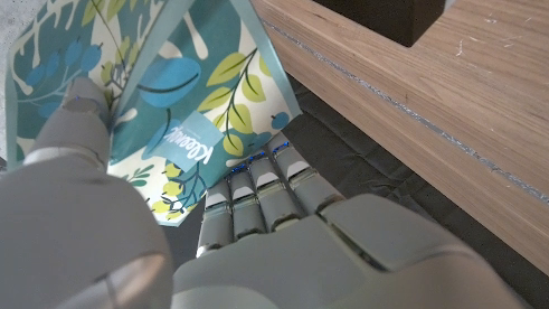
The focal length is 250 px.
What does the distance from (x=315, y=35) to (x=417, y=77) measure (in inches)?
8.14

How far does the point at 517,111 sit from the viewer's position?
269 millimetres

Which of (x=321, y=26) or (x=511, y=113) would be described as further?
(x=321, y=26)

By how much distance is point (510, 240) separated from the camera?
1.688ft

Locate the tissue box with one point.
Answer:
(158, 94)

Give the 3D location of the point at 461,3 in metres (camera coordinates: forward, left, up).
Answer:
(0.229, -0.143, 0.106)

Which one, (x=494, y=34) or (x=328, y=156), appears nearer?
(x=494, y=34)

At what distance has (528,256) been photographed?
0.511m

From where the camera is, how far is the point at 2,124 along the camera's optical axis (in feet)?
2.268

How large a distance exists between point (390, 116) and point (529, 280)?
1.236 ft

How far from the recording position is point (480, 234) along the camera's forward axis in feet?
1.853

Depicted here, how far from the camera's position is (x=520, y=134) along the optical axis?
28.9 cm

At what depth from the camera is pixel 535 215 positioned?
385mm

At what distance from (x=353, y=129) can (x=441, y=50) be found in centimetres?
46.0

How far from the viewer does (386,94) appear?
1.478 ft

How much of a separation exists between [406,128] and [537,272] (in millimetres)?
348

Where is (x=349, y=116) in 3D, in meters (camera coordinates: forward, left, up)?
(0.716, -0.193, 0.088)

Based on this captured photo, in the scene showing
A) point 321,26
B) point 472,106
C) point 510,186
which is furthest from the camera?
point 321,26
